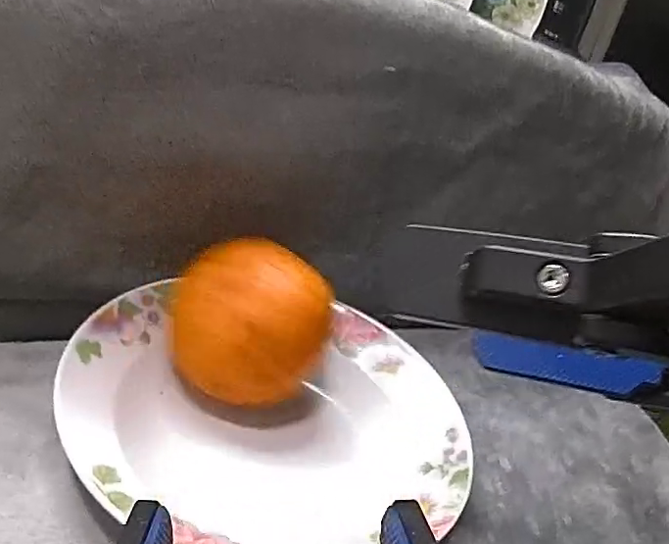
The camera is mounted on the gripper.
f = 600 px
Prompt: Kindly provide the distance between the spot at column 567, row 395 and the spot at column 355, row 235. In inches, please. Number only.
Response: 7.2

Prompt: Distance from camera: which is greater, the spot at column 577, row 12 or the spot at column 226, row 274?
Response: spot at column 577, row 12

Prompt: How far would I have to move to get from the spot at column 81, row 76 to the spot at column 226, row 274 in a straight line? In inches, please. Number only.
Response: 4.1

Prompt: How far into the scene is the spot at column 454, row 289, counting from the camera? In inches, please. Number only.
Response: 4.5

